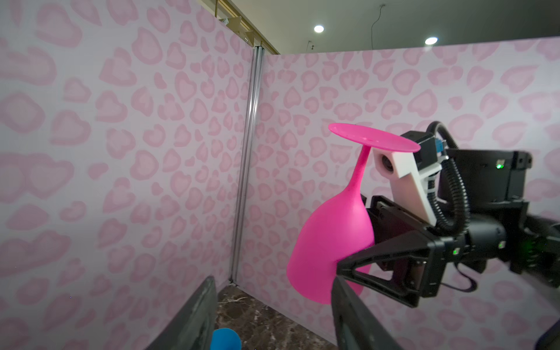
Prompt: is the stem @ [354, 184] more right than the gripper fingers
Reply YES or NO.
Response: YES.

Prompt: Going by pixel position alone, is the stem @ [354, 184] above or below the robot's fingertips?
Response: Above.

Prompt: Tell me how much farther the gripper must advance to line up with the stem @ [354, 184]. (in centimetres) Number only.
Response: 10.5

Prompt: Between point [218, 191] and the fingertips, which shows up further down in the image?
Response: The fingertips.

